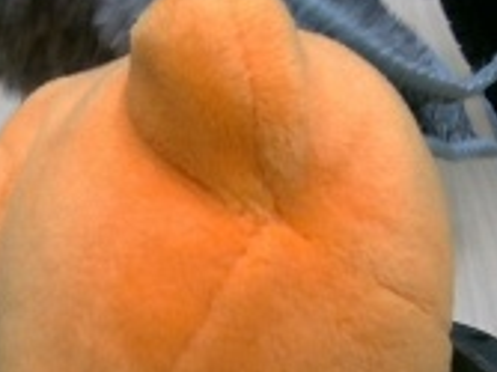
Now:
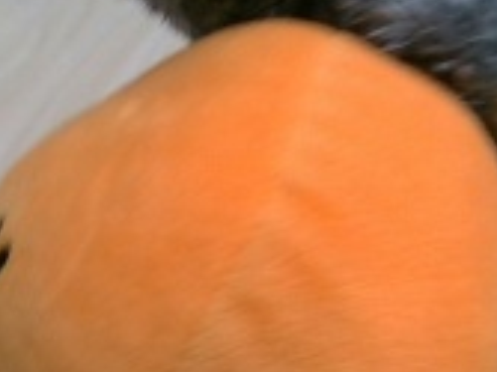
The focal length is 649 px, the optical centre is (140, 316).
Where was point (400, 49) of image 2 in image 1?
moved
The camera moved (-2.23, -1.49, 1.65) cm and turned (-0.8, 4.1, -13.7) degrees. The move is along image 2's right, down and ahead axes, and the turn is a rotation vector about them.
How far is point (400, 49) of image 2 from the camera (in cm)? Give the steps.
Match in image 1: it moved, so can't triangulate
Depth ≈ 11.3 cm
